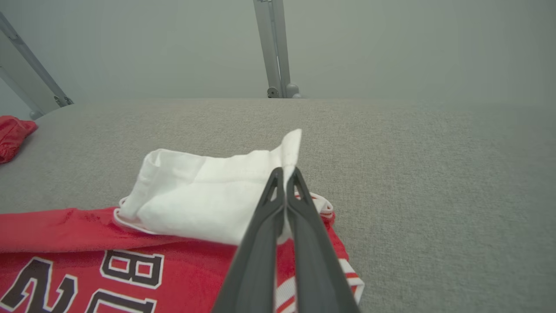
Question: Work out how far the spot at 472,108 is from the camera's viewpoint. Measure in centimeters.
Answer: 29.0

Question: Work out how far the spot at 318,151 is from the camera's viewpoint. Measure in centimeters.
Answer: 24.9

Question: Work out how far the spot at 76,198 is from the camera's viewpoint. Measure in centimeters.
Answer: 24.3

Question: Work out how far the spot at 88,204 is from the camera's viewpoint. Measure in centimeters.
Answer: 23.3

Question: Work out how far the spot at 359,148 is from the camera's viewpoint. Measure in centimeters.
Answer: 24.6

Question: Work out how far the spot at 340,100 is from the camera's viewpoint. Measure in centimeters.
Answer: 34.3

